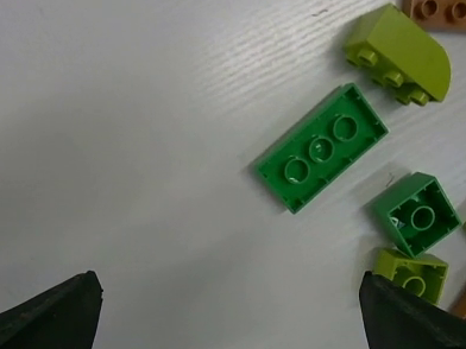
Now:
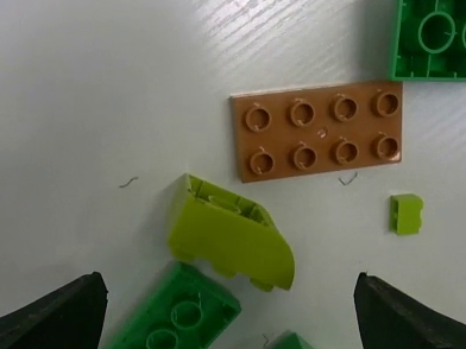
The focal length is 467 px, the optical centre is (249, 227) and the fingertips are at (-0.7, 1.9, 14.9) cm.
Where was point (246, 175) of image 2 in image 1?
[415, 17]
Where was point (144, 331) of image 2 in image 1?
[307, 139]
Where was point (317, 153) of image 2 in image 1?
out of view
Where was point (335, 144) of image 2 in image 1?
out of view
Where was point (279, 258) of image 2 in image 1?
[440, 68]
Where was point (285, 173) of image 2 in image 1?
[440, 24]
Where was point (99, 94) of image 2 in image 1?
out of view
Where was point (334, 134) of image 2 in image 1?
out of view
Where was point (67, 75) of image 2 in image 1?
out of view
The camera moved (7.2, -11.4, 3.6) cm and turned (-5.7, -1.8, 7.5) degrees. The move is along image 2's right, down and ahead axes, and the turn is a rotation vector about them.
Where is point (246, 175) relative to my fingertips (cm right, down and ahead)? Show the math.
Match in image 1: (415, 17)
Lens distortion: small
With the camera's turn undone = (415, 17) rotated by (5.7, 1.8, -7.5) degrees = (407, -67)
Disparity in y = -67 − 175 = -242 px
Pixels from centre = -67 − 227 = -294 px
Depth = (focal length × move down − pixels from centre × move ahead) / disparity = (467 × (-11.4) − (-294) × 3.6) / (-242) = (-5323.8 − (-1058.4)) / (-242) = -4265.4 / (-242) = 17.6 cm
Right of the camera = (x − centre x) × depth / focal length = (246 − 249) × 17.6 / 467 = -0.1 cm
Down from the camera = (y − centre y) × depth / focal length = (175 − 227) × 17.6 / 467 = -2.0 cm
Offset = (right, down, depth) − fingertips = (-0.1, -2.0, 17.6) − (-0.7, 1.9, 14.9) = (0.6, -3.9, 2.7) cm
Between the fingers? no
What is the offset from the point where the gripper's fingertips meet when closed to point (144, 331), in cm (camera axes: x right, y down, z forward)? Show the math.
Match in image 1: (307, 139)
Lens distortion: small
With the camera's turn undone = (307, 139) rotated by (5.7, 1.8, -7.5) degrees = (308, 81)
Disparity in y = 81 − 331 = -250 px
Pixels from centre = 81 − 227 = -146 px
Depth = (focal length × move down − pixels from centre × move ahead) / disparity = (467 × (-11.4) − (-146) × 3.6) / (-250) = (-5323.8 − (-525.6)) / (-250) = -4798.2 / (-250) = 19.2 cm
Right of the camera = (x − centre x) × depth / focal length = (144 − 249) × 19.2 / 467 = -4.3 cm
Down from the camera = (y − centre y) × depth / focal length = (331 − 227) × 19.2 / 467 = 4.3 cm
Offset = (right, down, depth) − fingertips = (-4.3, 4.3, 19.2) − (-0.7, 1.9, 14.9) = (-3.6, 2.4, 4.3) cm
Between the fingers? no
